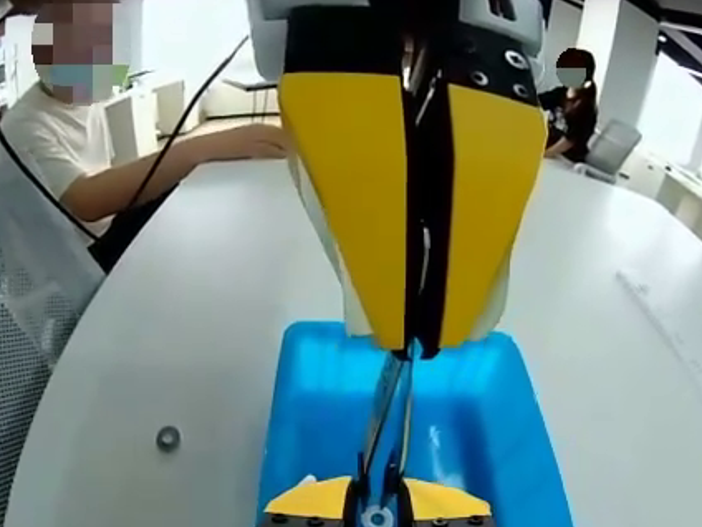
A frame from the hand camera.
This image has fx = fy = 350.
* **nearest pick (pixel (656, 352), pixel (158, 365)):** pixel (158, 365)
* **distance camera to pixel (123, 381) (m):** 0.189
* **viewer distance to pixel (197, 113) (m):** 3.845
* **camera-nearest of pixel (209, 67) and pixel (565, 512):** pixel (565, 512)
